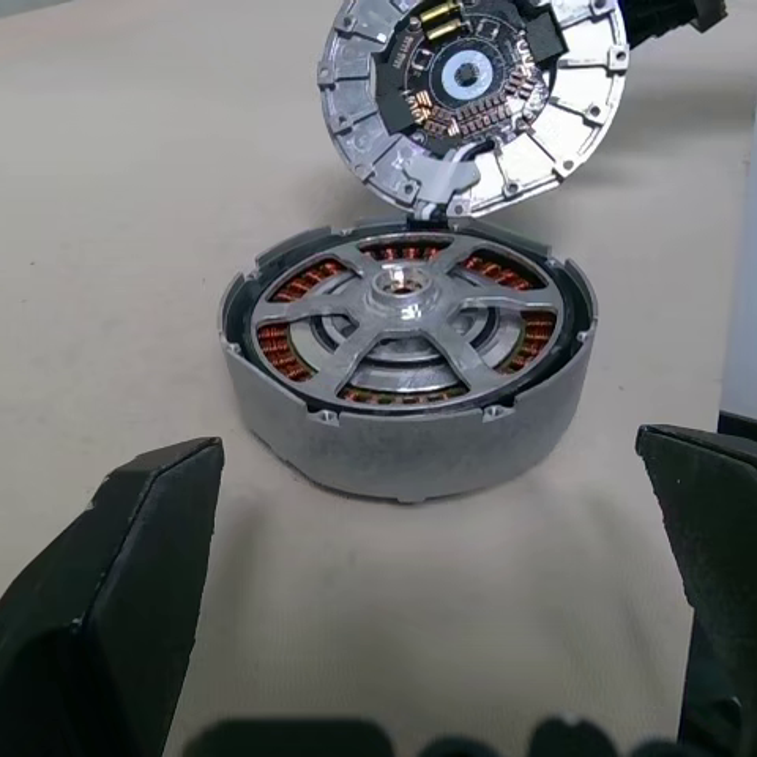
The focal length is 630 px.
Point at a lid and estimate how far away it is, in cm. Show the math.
Position in the image: (462, 106)
Opposite edges: (324, 110), (614, 110)
Apparent size = 614 - 324 = 290 px
Real size ≈ 8.5 cm
Distance = focal length · real size / apparent size = 630 · 8.5 / 290 = 18.5 cm
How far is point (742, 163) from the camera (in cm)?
26.5
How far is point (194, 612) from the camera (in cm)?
8.8
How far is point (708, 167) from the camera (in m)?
0.262
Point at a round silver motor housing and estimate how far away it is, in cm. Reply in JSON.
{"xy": [451, 442], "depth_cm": 12.9}
